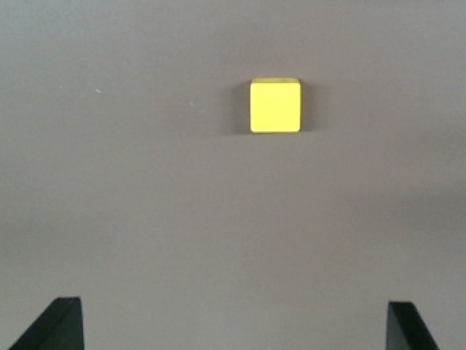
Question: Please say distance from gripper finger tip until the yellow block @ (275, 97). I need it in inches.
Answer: 14.3

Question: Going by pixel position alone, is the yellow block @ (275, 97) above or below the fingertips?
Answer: above

